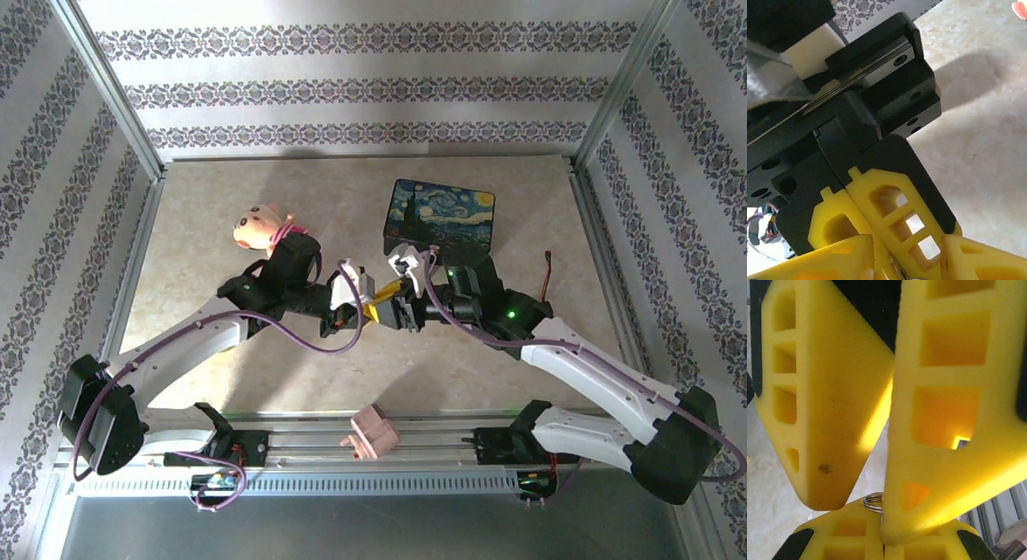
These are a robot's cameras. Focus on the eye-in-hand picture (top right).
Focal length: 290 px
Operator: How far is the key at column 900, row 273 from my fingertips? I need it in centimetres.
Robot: Approximately 1.1 cm.
